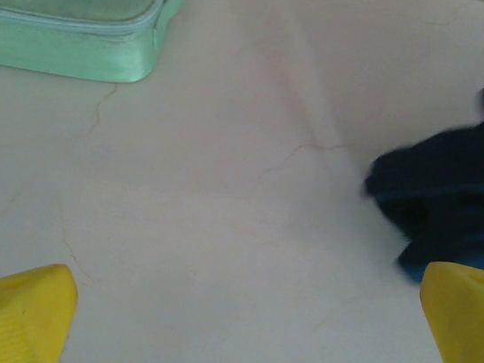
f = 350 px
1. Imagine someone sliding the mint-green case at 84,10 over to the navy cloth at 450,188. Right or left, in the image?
right
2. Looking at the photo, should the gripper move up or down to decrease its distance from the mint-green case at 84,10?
up
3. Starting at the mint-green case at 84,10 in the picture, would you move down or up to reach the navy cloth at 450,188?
down
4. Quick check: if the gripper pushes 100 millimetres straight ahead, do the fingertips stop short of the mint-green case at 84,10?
yes
